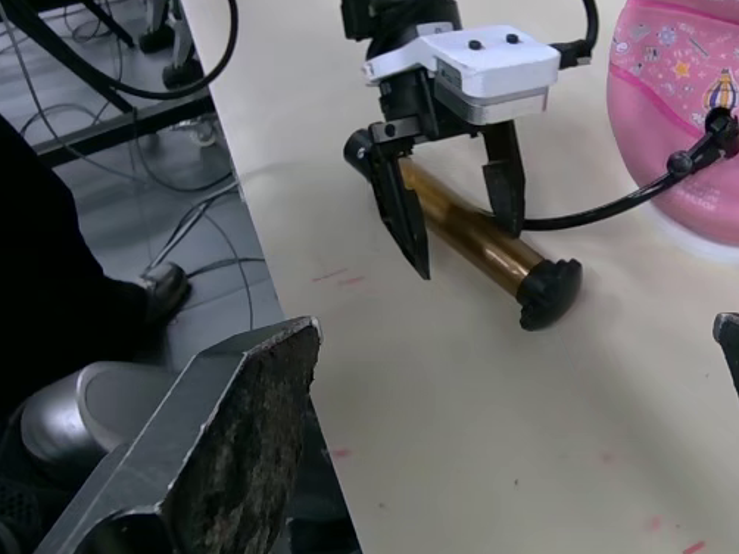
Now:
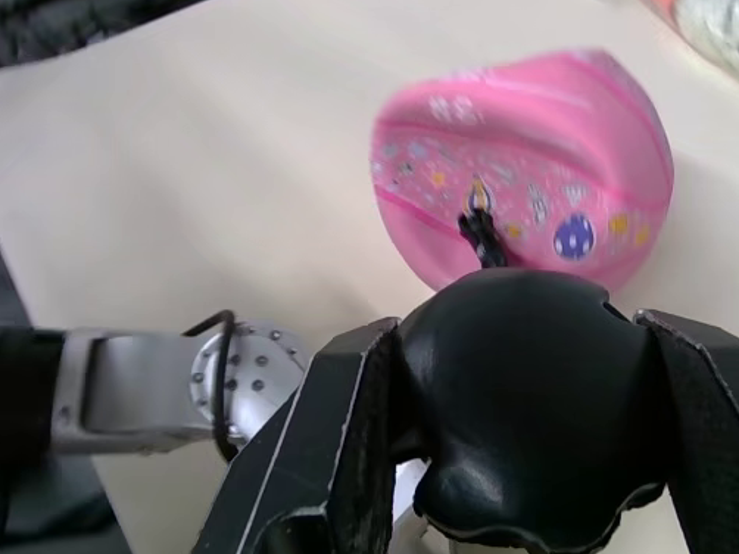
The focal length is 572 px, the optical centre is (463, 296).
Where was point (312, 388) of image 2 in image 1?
on the gripper
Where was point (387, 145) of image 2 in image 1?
[638, 25]
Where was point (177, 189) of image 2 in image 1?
hidden
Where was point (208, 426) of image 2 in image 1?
hidden
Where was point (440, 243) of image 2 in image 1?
[671, 135]
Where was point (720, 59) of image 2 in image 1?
out of view
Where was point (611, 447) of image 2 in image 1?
on the gripper
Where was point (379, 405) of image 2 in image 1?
on the gripper
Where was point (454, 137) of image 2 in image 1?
[714, 24]
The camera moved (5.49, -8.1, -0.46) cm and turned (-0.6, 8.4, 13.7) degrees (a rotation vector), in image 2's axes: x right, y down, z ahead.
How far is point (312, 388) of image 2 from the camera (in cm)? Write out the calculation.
Same point in image 1: it moves with the camera, so can't triangulate
Depth ≈ 7.1 cm
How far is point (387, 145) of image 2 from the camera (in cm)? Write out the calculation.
Same point in image 1: (638, 25)
Lens distortion: small
Corrected for the turn = (638, 25) rotated by (0.6, -8.4, -13.7) degrees = (484, 1)
Disparity in y = 1 - 145 = -144 px
Pixels from centre = 1 - 296 = -295 px
Depth = (focal length × move down - pixels from centre × move ahead) / disparity = (572 × (-8.1) - (-295) × (-0.46)) / (-144) = (-4633.2 - 135.7) / (-144) = -4768.9 / (-144) = 33.1 cm
